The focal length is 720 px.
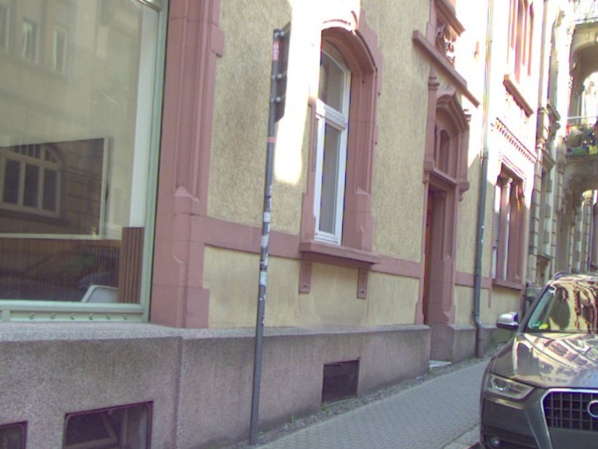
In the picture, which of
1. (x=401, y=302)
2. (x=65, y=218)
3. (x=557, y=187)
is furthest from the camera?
(x=557, y=187)

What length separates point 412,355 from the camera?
9286 millimetres

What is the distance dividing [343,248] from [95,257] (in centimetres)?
248

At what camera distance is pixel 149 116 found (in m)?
5.48

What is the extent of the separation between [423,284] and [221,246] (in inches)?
194

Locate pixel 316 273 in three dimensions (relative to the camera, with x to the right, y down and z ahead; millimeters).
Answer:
(166, 464, 7105)

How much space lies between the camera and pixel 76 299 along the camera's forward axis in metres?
4.63

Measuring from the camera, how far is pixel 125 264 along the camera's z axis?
17.8 ft

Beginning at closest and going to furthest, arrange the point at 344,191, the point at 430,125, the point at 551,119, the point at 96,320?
1. the point at 96,320
2. the point at 344,191
3. the point at 430,125
4. the point at 551,119

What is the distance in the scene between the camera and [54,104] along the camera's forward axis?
7758 millimetres

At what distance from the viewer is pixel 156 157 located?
5350 millimetres

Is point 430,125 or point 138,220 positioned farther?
point 430,125

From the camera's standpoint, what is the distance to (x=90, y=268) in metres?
7.20

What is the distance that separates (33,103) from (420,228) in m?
5.16

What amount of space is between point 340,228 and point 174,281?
3.37 meters

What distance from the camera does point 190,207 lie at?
5272 mm

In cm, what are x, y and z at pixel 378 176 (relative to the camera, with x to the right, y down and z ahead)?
(89, -52, 847)

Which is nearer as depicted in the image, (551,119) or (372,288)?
(372,288)

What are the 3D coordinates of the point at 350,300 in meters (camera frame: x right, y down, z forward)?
(0.55, 0.80, 7.84)

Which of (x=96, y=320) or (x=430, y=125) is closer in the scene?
(x=96, y=320)

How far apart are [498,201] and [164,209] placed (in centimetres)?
968

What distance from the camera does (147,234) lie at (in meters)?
5.27

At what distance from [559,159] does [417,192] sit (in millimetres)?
11387
